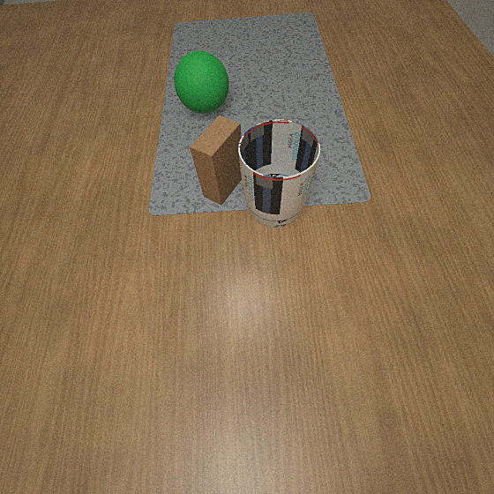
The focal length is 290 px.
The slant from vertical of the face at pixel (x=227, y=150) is 0°.
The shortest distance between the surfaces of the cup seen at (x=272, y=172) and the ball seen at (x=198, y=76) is 4.6 inches.
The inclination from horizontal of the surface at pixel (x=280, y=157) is 87°.
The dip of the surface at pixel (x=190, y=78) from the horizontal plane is 50°.
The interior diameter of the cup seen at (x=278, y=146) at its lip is 2.5 inches.
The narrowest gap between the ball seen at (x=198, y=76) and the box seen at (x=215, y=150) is 3.2 inches.
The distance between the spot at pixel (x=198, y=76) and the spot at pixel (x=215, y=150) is 5.3 inches.
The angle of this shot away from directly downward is 28°.
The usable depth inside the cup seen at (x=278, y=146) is 3.0 inches.
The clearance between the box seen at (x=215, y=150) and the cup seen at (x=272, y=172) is 0.6 inches.
